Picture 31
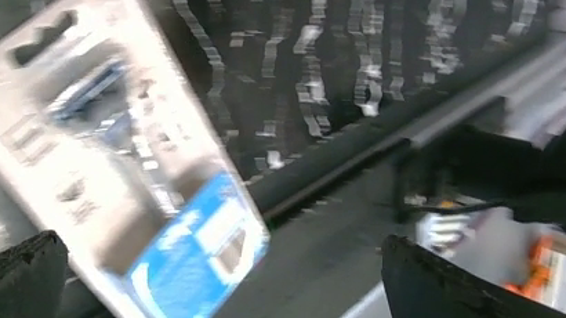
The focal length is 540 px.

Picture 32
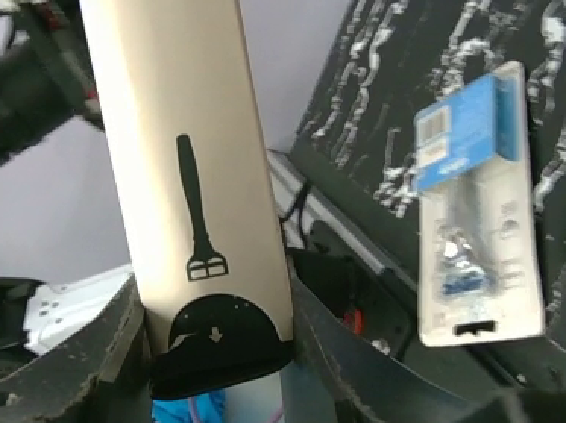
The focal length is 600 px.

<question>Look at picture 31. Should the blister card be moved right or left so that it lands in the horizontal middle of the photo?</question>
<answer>right</answer>
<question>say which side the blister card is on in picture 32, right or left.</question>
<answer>right</answer>
